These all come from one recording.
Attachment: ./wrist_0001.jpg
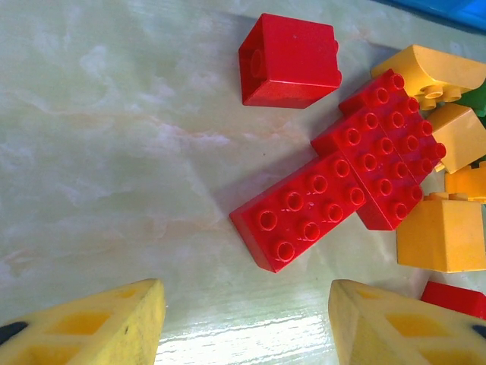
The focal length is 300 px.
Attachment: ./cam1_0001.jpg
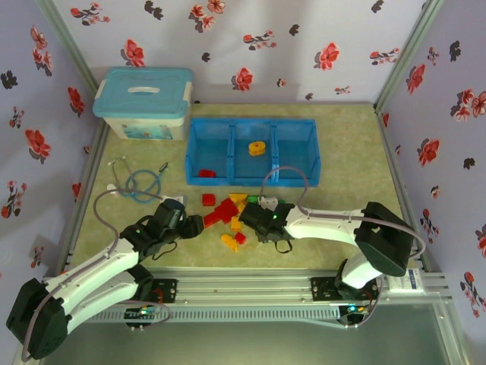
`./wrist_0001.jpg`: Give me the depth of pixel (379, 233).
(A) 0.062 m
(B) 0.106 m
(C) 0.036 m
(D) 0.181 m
(D) 0.181 m
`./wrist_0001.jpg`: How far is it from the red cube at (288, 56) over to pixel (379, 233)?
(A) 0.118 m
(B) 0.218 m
(A) 0.118 m
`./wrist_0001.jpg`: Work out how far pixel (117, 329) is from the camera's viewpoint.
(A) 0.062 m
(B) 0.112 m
(A) 0.062 m
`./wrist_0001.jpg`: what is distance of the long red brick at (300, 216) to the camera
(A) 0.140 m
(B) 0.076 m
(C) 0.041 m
(A) 0.140 m
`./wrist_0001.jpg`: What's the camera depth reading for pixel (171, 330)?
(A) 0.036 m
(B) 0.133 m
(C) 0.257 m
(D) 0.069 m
(B) 0.133 m
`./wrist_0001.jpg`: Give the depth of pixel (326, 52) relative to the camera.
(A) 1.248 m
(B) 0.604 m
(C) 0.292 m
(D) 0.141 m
(D) 0.141 m
